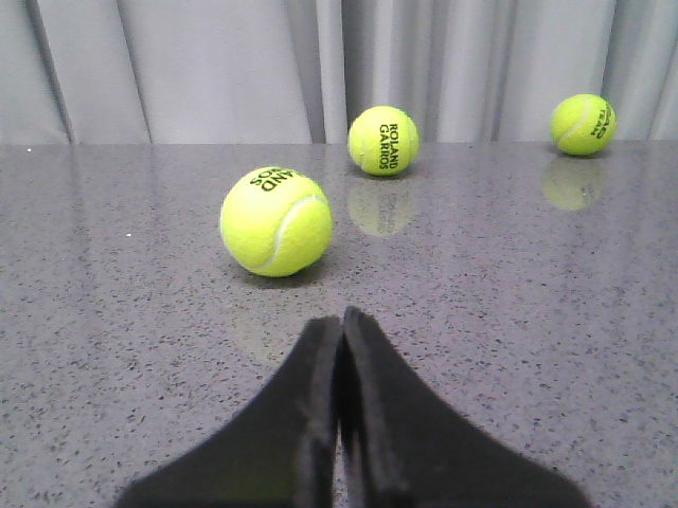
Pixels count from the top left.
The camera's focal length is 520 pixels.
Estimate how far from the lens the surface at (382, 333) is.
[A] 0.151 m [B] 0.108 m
B

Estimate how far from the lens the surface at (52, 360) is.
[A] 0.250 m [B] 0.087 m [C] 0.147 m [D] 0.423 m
A

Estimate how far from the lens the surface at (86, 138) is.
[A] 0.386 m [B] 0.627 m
B

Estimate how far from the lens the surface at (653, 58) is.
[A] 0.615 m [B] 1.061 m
A

